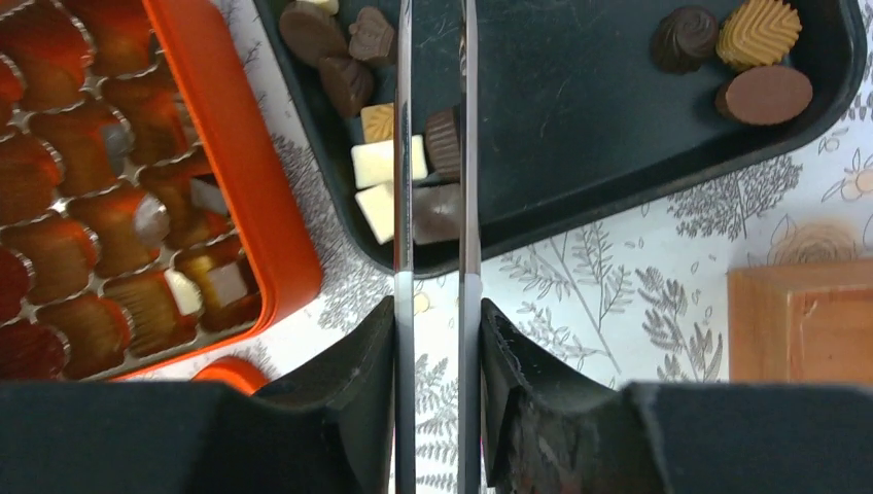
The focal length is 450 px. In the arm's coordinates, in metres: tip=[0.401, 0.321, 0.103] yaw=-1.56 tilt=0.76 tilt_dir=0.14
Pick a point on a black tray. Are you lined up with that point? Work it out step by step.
Black tray: at (604, 133)
Where the gripper would land, going straight down: (457, 272)
Gap right in the image ≈ 0.072 m
Gap up in the image ≈ 0.067 m
Image right, in the arm's axes = (cos(yaw), sin(yaw)) = (cos(-1.56), sin(-1.56)) = (0.011, -1.000)
Image up, in the arm's axes = (-sin(yaw), cos(yaw)) = (1.000, 0.011)
Move = gap right × image right + gap up × image up = 0.072 × (0.011, -1.000) + 0.067 × (1.000, 0.011) = (0.068, -0.071) m
Target = tip + move = (0.401, 0.321) + (0.068, -0.071) = (0.469, 0.250) m
Length of the move = √(0.068² + (-0.071)²) = 0.098 m
Lined up (within 0.02 m)? 0.098 ≥ 0.02, so no
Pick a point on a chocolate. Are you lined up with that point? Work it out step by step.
Chocolate: at (347, 77)
Where the gripper would land, going straight down: (457, 272)
Gap right in the image ≈ -0.052 m
Gap up in the image ≈ 0.093 m
Image right, in the arm's axes = (cos(yaw), sin(yaw)) = (cos(-1.56), sin(-1.56)) = (0.011, -1.000)
Image up, in the arm's axes = (-sin(yaw), cos(yaw)) = (1.000, 0.011)
Move = gap right × image right + gap up × image up = -0.052 × (0.011, -1.000) + 0.093 × (1.000, 0.011) = (0.092, 0.053) m
Target = tip + move = (0.401, 0.321) + (0.092, 0.053) = (0.493, 0.374) m
Length of the move = √(0.092² + 0.053²) = 0.106 m
Lined up (within 0.02 m)? 0.106 ≥ 0.02, so no
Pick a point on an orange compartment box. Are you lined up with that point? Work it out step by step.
Orange compartment box: at (140, 146)
Where the gripper would land, going straight down: (457, 272)
Gap right in the image ≈ -0.155 m
Gap up in the image ≈ 0.062 m
Image right, in the arm's axes = (cos(yaw), sin(yaw)) = (cos(-1.56), sin(-1.56)) = (0.011, -1.000)
Image up, in the arm's axes = (-sin(yaw), cos(yaw)) = (1.000, 0.011)
Move = gap right × image right + gap up × image up = -0.155 × (0.011, -1.000) + 0.062 × (1.000, 0.011) = (0.060, 0.156) m
Target = tip + move = (0.401, 0.321) + (0.060, 0.156) = (0.461, 0.477) m
Length of the move = √(0.060² + 0.156²) = 0.167 m
Lined up (within 0.02 m)? 0.167 ≥ 0.02, so no
